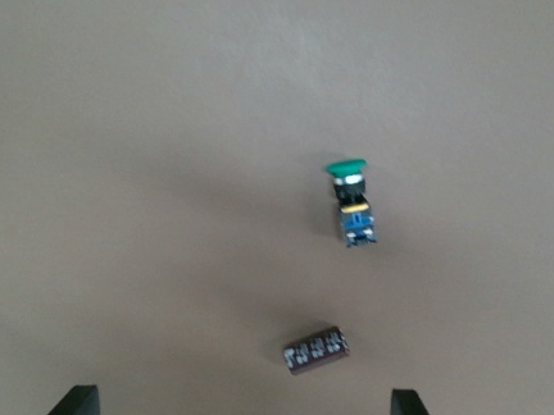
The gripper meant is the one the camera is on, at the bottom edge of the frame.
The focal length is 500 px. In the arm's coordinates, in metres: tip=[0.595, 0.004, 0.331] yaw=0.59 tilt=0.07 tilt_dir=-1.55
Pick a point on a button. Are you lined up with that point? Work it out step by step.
Button: at (350, 201)
Spot straight below the gripper: (280, 222)
Gap right in the picture ≈ 0.065 m
Gap up in the picture ≈ 0.025 m
Picture right, in the arm's axes = (cos(yaw), sin(yaw)) = (cos(0.59), sin(0.59)) = (0.831, 0.556)
Picture up, in the arm's axes = (-sin(yaw), cos(yaw)) = (-0.556, 0.831)
Move = gap right × picture right + gap up × picture up = 0.065 × (0.831, 0.556) + 0.025 × (-0.556, 0.831) = (0.040, 0.057) m
Goal = tip + move = (0.595, 0.004) + (0.040, 0.057) = (0.635, 0.061) m
Distance to move = √(0.040² + 0.057²) = 0.070 m
Lined up (within 0.02 m)? 0.070 ≥ 0.02, so no
